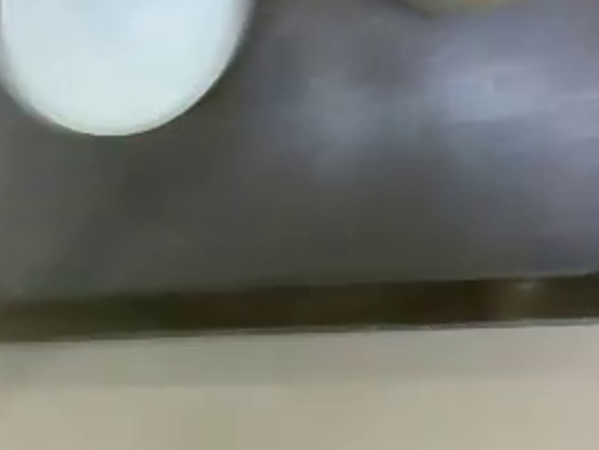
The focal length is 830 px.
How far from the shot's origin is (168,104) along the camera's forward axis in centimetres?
38.3

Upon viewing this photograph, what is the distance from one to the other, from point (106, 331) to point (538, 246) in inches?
9.05

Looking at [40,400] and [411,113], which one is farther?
[40,400]

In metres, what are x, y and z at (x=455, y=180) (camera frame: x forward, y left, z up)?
(0.420, -0.079, 0.024)

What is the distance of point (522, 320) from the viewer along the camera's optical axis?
40.4 centimetres

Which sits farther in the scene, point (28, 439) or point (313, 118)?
point (28, 439)

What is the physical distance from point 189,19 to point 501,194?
177 millimetres

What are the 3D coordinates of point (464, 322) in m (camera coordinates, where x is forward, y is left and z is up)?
(0.407, -0.083, -0.047)

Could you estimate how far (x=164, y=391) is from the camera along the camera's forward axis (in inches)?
17.90

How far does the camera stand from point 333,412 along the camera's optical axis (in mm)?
448

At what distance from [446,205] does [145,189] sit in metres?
0.157

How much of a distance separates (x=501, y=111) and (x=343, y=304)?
12.7 cm

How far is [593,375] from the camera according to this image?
1.413 ft

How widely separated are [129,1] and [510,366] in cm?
27.4

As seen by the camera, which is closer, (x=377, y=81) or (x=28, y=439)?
(x=377, y=81)

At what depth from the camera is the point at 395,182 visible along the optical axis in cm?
42.3

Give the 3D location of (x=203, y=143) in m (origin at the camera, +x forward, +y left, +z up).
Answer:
(0.429, 0.049, 0.043)

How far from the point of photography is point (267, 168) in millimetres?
429

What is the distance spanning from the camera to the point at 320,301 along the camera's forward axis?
427mm

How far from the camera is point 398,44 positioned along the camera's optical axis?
0.412 metres

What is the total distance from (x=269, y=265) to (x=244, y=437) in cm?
10.0
